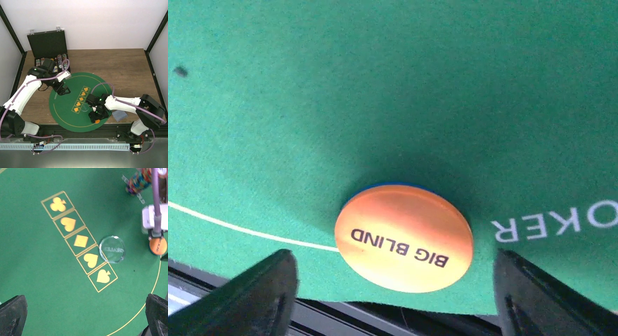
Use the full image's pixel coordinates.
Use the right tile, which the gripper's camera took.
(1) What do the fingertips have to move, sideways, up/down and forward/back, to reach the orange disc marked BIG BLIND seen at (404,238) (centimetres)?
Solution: 0.3 cm to the right / 1.1 cm up / 0.2 cm forward
